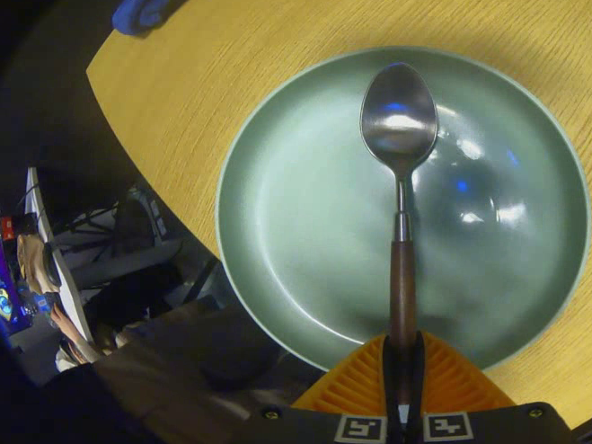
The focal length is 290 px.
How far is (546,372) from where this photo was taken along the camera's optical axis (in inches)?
4.75

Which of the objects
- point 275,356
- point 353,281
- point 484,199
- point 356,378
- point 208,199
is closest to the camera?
point 356,378

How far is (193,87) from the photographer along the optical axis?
25.0cm

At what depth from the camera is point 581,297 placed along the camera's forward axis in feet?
0.348

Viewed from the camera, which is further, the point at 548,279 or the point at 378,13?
the point at 378,13

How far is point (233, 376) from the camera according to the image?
0.336 meters

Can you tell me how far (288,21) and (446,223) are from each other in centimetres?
22.3

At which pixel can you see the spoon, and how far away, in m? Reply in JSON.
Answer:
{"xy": [399, 156], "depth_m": 0.137}

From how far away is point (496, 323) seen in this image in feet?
0.401

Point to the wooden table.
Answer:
(543, 4)

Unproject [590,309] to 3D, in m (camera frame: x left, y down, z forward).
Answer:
(-0.176, 0.071, 0.102)

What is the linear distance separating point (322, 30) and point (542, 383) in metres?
0.353

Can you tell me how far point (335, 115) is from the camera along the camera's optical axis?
6.21 inches

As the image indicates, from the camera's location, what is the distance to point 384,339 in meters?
0.127

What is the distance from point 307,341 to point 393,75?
0.181 meters

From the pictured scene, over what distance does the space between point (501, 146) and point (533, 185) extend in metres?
0.029

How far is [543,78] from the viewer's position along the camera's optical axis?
0.102 meters

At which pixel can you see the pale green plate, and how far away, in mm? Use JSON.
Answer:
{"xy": [291, 219], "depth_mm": 182}

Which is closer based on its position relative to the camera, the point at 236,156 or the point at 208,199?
the point at 236,156

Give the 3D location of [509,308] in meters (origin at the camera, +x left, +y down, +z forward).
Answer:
(-0.110, 0.057, 0.119)
